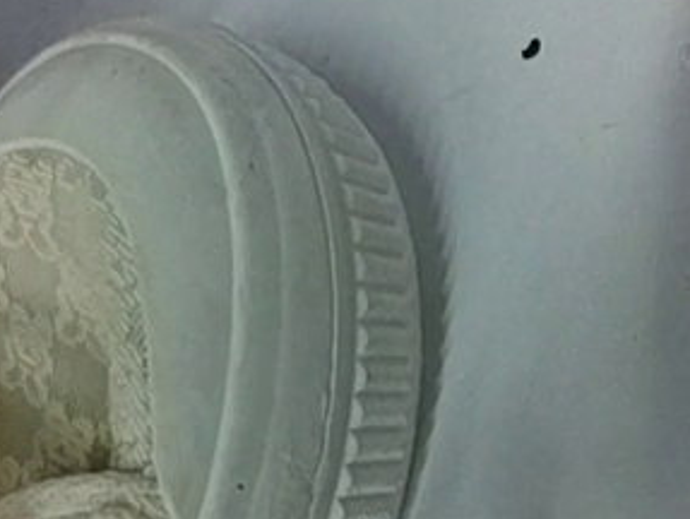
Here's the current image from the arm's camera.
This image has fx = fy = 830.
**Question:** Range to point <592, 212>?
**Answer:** around 0.135 m

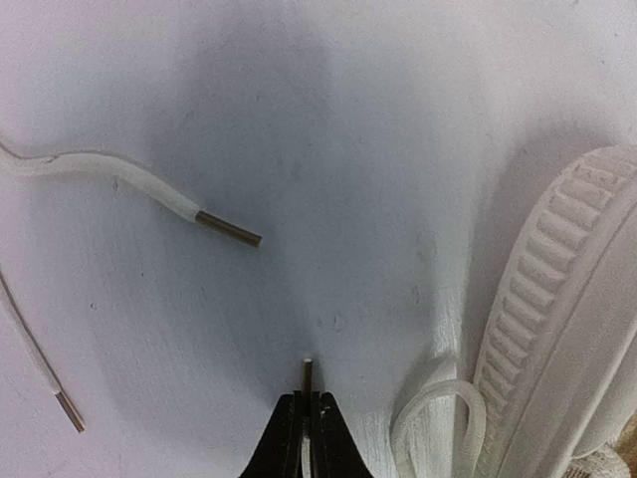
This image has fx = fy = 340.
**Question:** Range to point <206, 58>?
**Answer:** around 0.083 m

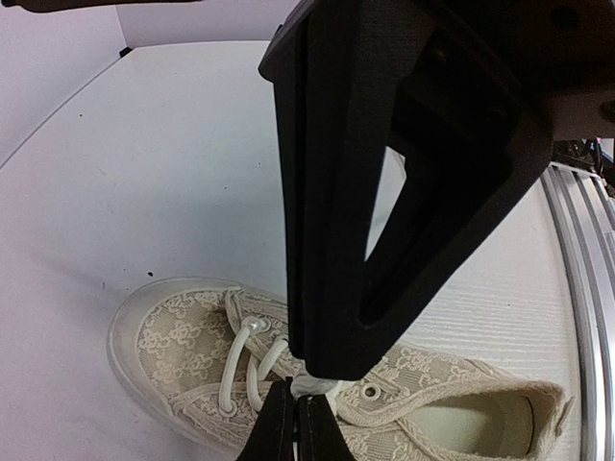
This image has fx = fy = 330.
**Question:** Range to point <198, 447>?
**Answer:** around 0.156 m

